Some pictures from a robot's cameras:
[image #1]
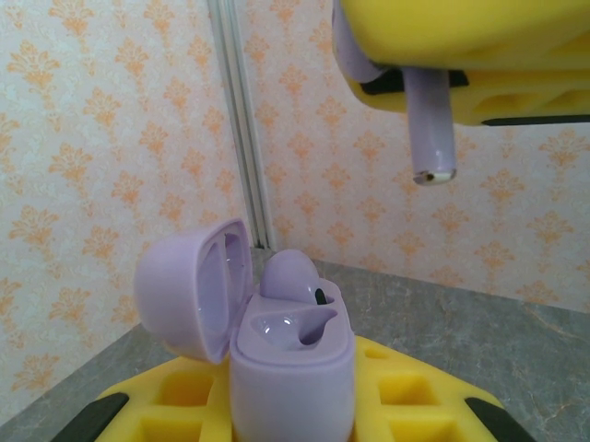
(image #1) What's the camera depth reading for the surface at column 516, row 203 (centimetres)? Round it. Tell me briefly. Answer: Depth: 55 centimetres.
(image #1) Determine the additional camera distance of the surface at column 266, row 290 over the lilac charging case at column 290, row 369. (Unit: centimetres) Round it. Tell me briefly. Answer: by 3 centimetres
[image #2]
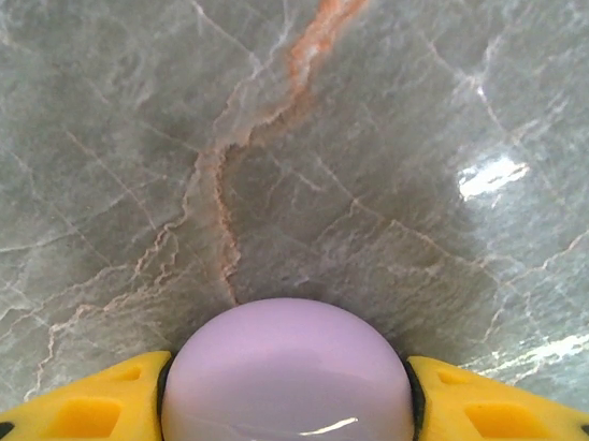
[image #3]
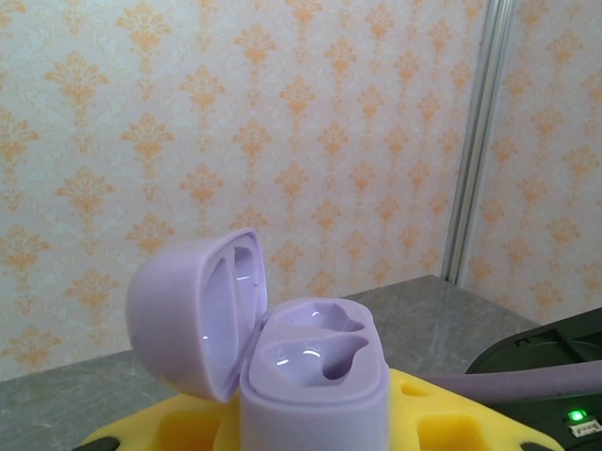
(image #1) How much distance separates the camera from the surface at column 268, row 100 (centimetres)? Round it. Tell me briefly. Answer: Depth: 71 centimetres.
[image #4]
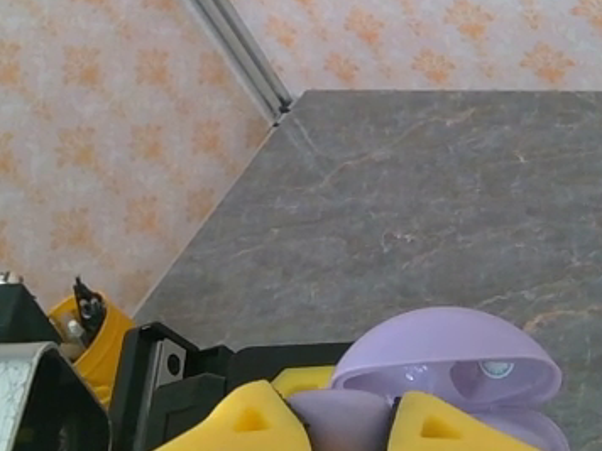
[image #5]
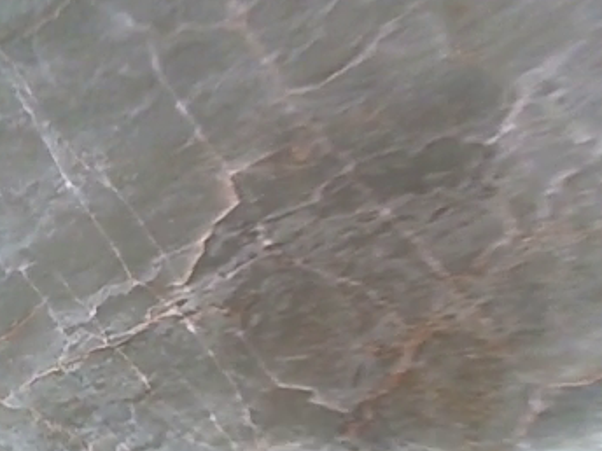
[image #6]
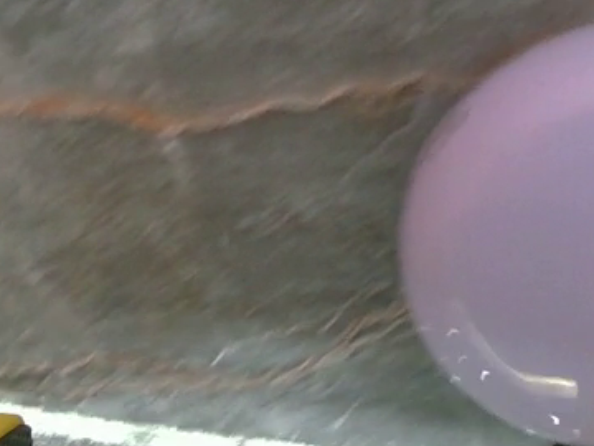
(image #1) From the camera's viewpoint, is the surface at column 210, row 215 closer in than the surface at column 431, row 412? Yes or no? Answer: no
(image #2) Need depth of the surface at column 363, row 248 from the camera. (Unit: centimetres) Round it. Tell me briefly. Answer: Around 8 centimetres.
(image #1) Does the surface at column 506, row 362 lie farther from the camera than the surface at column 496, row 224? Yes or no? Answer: no
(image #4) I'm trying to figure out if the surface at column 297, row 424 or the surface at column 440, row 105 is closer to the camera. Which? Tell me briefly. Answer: The surface at column 297, row 424 is closest.
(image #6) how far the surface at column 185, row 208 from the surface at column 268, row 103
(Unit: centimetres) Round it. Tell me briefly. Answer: The distance is about 2 centimetres.
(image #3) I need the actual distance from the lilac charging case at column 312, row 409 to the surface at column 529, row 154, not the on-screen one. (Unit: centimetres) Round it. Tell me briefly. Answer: I'd say 86 centimetres.
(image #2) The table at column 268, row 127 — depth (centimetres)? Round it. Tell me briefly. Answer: I'd say 7 centimetres.
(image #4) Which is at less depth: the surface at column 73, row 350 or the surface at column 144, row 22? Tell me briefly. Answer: Closer: the surface at column 73, row 350
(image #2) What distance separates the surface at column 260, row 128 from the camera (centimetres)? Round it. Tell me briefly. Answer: 7 centimetres, roughly.
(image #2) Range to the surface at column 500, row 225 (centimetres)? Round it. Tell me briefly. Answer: It's 8 centimetres away.
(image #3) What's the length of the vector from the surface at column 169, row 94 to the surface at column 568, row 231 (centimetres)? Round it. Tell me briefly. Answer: Just about 69 centimetres.
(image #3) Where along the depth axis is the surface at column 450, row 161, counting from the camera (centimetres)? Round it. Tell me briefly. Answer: That's 86 centimetres.
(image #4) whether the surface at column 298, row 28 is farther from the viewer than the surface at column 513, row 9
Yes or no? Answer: yes
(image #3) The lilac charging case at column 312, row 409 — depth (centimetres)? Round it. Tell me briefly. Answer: It's roughly 5 centimetres from the lens.
